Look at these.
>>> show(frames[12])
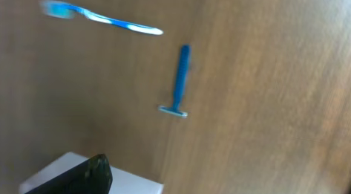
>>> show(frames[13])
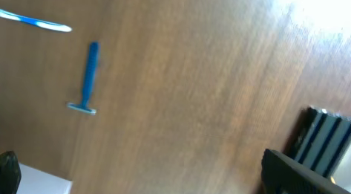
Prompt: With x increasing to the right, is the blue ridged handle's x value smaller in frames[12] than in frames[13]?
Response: No.

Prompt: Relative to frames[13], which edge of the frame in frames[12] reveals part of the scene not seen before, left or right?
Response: Left.

